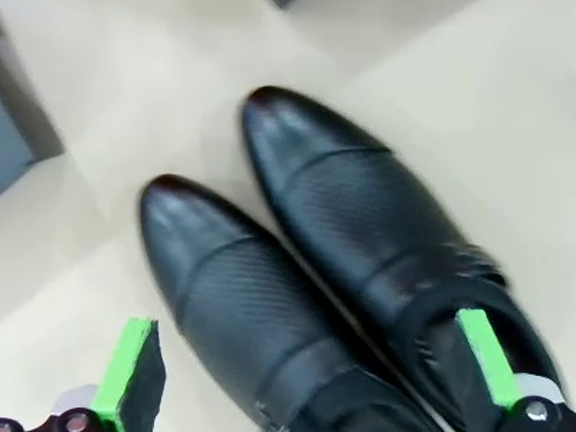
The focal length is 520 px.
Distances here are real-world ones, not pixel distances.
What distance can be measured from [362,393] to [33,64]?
1.044ft

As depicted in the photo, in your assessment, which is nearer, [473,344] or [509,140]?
[473,344]

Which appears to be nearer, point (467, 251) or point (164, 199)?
point (467, 251)

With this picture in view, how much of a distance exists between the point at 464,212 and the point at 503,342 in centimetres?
10.8

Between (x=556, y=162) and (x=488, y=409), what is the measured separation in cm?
28.9

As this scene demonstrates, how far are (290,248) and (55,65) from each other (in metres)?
0.217

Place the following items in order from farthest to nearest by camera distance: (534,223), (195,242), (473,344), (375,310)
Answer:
(534,223)
(195,242)
(375,310)
(473,344)

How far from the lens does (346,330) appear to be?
0.267 metres

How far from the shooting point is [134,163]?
0.342 metres

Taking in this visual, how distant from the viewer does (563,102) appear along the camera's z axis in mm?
338

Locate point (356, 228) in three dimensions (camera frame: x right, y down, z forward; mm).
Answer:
(36, 7, 276)

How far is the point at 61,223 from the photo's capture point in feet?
1.115

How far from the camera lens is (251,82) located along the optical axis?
0.343 meters

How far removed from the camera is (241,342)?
27.1 centimetres

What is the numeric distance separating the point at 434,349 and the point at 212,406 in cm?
16.5

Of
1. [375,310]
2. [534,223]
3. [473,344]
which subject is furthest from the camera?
[534,223]

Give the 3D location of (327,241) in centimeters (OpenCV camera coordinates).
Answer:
(2.1, 1.4, 28.0)

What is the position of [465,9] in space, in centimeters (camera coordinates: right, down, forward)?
(12.9, -14.9, 34.3)

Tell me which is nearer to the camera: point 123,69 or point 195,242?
point 195,242

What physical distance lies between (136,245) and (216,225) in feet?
0.246

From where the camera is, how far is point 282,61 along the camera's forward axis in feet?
1.128

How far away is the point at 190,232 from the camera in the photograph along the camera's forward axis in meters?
0.296

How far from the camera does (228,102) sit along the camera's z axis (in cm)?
34.3
